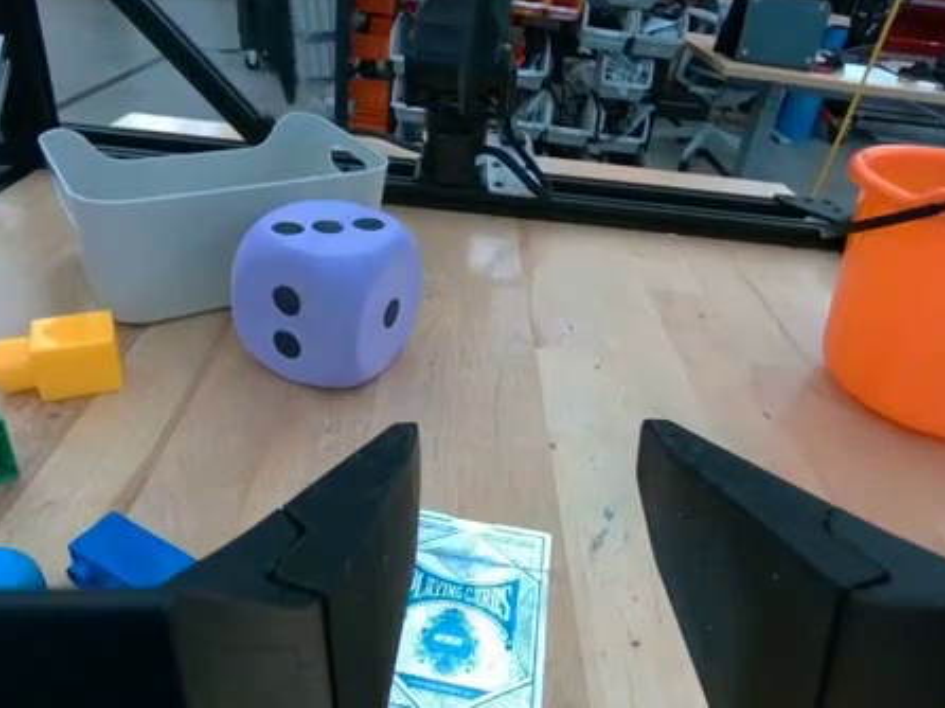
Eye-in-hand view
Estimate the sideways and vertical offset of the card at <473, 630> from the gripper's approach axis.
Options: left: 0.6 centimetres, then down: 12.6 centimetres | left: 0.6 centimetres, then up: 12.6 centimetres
left: 0.6 centimetres, then down: 12.6 centimetres
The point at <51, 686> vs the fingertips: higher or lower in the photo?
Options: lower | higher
lower
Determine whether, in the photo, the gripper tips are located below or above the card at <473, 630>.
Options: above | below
above
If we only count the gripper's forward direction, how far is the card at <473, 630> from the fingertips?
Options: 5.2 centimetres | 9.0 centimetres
9.0 centimetres
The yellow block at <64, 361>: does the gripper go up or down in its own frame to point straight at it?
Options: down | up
down
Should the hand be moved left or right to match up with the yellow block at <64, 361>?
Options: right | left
left
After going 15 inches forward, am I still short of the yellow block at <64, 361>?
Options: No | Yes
No
